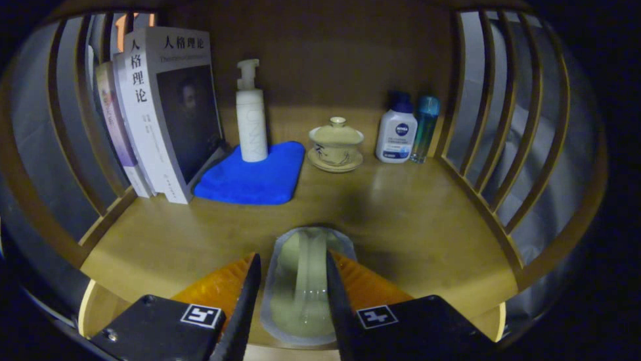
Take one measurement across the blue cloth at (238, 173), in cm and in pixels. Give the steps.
Physical size ≈ 13.2 cm
Endpoints: (205, 173), (299, 173)
Size in the image = 299 - 205 = 94 px
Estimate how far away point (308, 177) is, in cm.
31.2
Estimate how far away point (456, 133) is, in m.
0.285
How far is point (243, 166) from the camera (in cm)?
31.4
